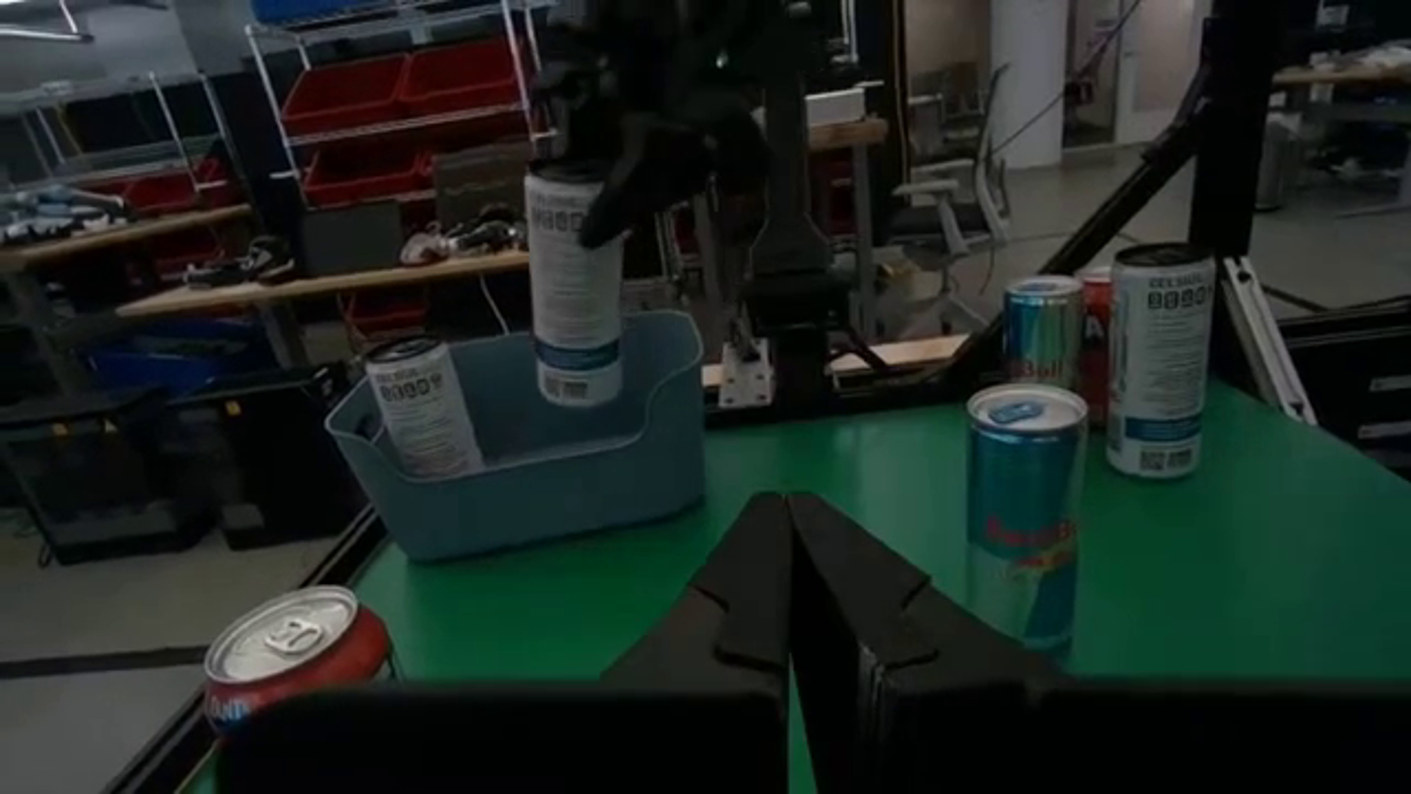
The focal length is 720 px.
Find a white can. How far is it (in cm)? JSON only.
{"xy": [1162, 274], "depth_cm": 44.3}
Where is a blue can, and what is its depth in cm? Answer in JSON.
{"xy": [1026, 415], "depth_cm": 33.0}
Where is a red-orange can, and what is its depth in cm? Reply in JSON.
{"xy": [311, 642], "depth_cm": 26.8}
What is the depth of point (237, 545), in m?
2.389
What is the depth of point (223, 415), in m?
2.200
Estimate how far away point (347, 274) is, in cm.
245.7
